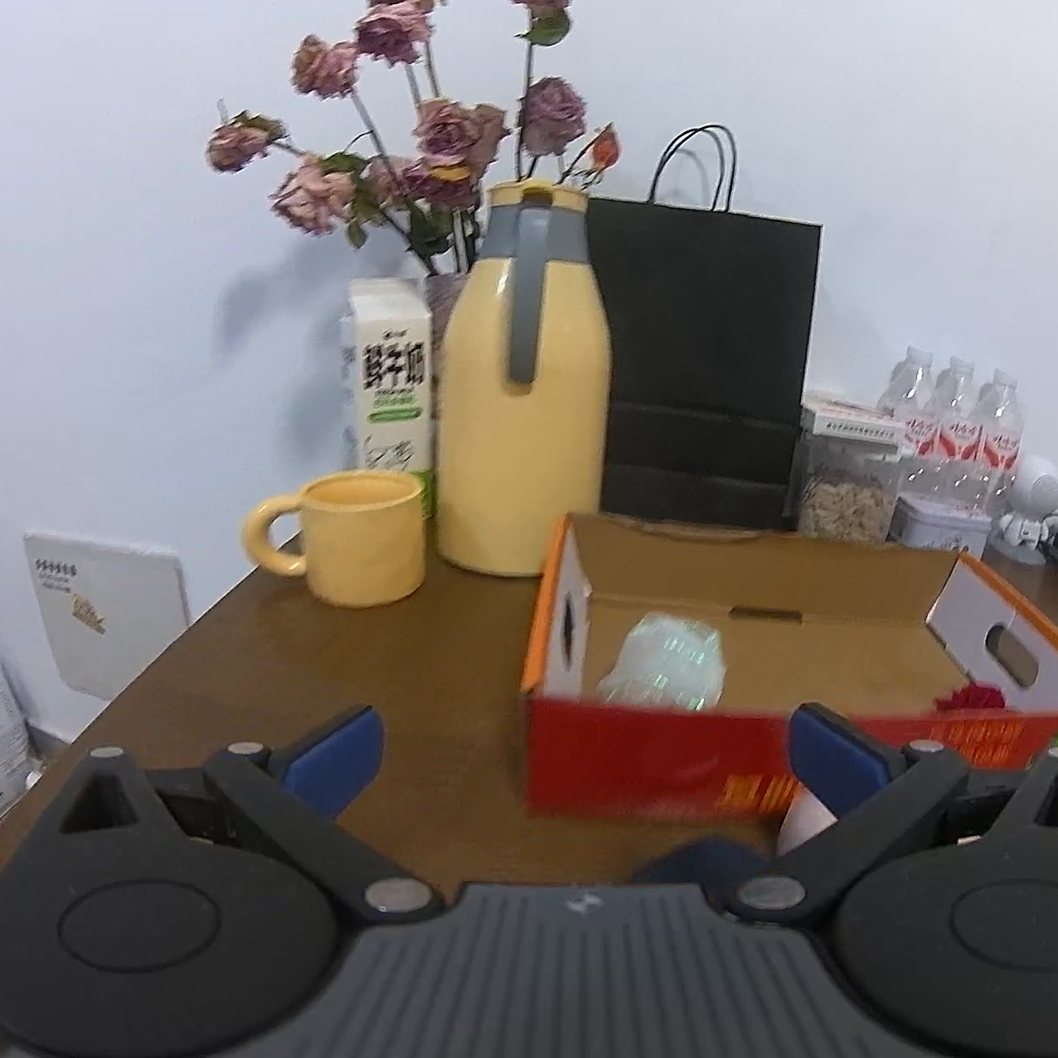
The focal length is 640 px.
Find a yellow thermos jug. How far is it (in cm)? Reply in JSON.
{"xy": [523, 409], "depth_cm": 45.9}
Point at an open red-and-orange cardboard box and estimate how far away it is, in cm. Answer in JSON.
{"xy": [651, 764], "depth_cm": 25.8}
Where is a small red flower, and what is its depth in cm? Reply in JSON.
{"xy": [975, 697], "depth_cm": 32.7}
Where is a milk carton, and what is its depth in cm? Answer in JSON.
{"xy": [391, 384], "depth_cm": 54.6}
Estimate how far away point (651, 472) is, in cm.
62.0
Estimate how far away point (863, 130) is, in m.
0.563
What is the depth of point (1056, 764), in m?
0.075
